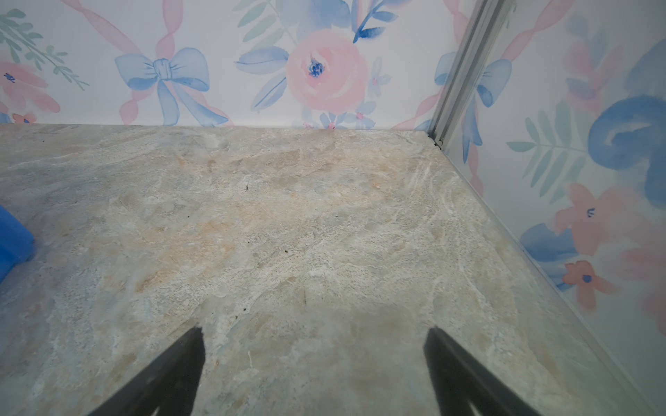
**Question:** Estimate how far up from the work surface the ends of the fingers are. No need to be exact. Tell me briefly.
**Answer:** I'd estimate 10cm.

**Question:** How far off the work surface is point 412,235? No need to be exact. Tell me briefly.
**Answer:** Its height is 0cm.

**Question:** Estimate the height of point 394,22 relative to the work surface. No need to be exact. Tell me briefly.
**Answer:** It's 15cm up.

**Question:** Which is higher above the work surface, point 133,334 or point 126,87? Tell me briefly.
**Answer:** Point 126,87 is higher.

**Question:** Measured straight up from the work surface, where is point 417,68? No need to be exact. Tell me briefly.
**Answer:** It's 9cm up.

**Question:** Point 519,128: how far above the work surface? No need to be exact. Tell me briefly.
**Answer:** Its height is 6cm.

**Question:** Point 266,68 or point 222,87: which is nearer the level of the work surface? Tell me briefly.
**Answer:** It's point 222,87.

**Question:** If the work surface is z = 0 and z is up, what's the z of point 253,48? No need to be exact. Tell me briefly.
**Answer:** Its height is 11cm.

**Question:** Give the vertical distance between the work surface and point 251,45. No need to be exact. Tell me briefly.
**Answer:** Its height is 11cm.

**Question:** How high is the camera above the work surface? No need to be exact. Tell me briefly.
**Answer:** It's 20cm up.

